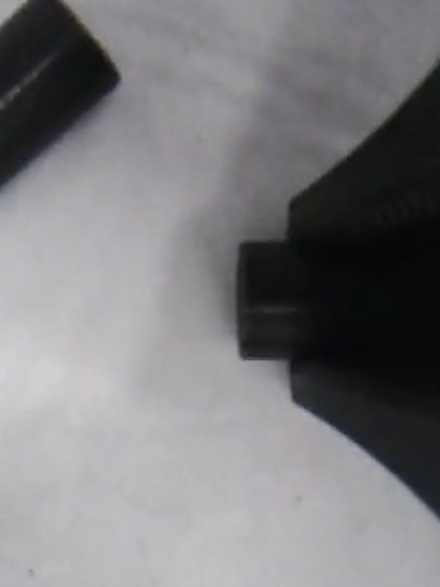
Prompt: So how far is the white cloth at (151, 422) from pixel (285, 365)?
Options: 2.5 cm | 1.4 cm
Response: 2.5 cm

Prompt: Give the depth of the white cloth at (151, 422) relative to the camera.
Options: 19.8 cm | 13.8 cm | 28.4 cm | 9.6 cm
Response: 13.8 cm

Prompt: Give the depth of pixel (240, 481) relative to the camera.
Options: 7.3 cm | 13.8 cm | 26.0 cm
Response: 13.8 cm

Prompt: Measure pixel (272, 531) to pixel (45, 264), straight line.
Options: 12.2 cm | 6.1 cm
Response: 6.1 cm

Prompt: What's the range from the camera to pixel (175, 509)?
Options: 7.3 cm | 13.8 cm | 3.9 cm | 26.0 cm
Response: 13.8 cm

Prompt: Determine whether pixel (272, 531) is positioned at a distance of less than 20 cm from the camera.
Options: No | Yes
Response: Yes

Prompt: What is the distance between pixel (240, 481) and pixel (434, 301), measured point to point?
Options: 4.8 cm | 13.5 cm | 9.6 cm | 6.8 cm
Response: 4.8 cm

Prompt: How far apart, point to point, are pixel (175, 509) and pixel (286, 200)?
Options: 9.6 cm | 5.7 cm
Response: 5.7 cm

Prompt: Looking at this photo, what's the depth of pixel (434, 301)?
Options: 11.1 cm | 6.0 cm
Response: 11.1 cm

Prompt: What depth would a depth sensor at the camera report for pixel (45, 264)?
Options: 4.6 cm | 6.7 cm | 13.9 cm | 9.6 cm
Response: 13.9 cm

